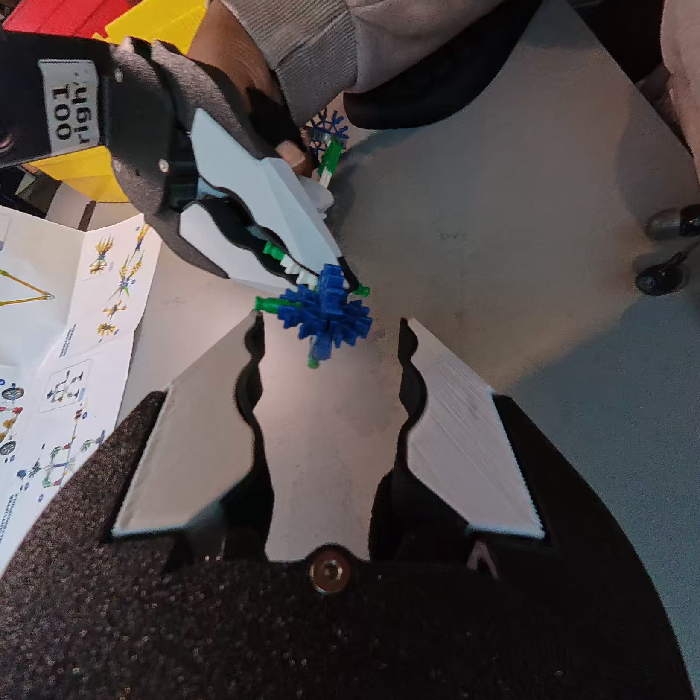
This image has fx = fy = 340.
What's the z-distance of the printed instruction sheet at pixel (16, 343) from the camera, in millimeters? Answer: approx. 362 millimeters
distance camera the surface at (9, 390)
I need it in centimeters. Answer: approx. 35.2 centimeters
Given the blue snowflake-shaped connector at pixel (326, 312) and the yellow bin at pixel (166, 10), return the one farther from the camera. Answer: the yellow bin
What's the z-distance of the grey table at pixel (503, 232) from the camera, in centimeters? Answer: approx. 19.3 centimeters
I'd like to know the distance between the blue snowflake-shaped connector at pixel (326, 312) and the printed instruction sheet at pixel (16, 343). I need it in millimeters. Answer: approx. 423 millimeters
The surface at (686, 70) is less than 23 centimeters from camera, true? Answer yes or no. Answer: yes
